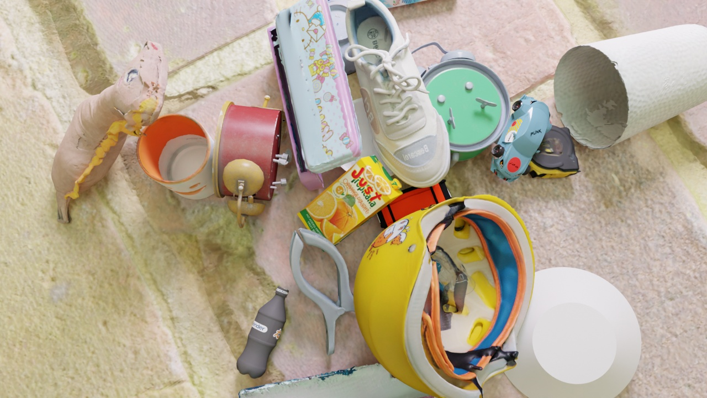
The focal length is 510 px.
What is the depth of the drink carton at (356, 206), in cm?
61.6
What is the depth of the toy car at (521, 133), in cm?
62.4
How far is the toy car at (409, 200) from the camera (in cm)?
64.5
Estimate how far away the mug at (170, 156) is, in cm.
61.7
